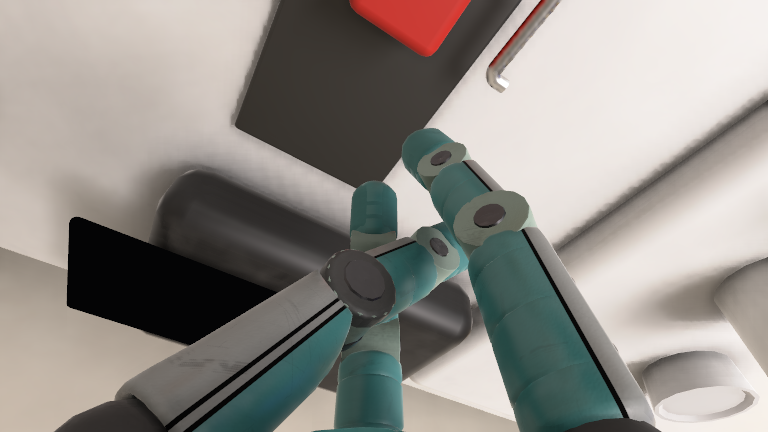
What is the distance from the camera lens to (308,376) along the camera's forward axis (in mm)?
65

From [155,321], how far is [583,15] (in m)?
0.48

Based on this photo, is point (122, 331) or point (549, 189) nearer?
point (549, 189)

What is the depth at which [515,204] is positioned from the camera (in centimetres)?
8.4

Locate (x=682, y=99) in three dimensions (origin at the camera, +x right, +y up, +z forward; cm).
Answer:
(23.6, 9.2, 29.9)

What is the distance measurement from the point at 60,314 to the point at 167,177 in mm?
359

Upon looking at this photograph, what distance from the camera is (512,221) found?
0.264ft

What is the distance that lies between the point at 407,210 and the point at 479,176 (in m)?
0.29

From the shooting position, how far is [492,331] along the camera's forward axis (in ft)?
0.23

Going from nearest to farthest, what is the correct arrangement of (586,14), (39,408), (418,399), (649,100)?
(586,14), (649,100), (39,408), (418,399)

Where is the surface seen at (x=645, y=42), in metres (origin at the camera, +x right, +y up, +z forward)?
(0.189, 0.125, 0.273)

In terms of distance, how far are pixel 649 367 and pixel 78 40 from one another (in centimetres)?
70.2

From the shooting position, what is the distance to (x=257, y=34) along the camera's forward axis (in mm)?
286

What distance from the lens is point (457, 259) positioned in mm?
112

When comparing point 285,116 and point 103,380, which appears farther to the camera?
point 103,380

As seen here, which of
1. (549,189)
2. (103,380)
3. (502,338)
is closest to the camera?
(502,338)

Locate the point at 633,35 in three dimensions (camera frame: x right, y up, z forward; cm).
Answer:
(17.9, 12.9, 27.0)

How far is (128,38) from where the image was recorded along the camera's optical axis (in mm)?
294

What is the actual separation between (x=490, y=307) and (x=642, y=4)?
0.958ft

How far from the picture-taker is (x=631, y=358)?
1.594 ft

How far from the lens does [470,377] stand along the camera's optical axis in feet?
1.80

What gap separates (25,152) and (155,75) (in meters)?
0.18

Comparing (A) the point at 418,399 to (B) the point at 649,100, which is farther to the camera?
(A) the point at 418,399
